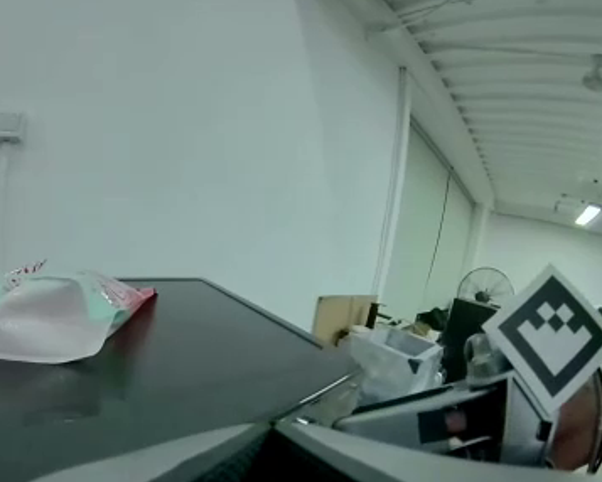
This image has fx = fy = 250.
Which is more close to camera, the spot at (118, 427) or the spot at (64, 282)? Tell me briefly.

It's the spot at (118, 427).

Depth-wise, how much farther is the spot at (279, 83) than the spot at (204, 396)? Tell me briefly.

By about 34.7 inches.

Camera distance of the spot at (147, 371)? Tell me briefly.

About 6.9 inches.

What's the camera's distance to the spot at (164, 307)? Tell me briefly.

13.9 inches or so.

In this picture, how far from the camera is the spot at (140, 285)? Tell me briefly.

Close to 18.2 inches.

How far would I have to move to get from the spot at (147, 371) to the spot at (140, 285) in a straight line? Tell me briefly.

roughly 13.9 inches

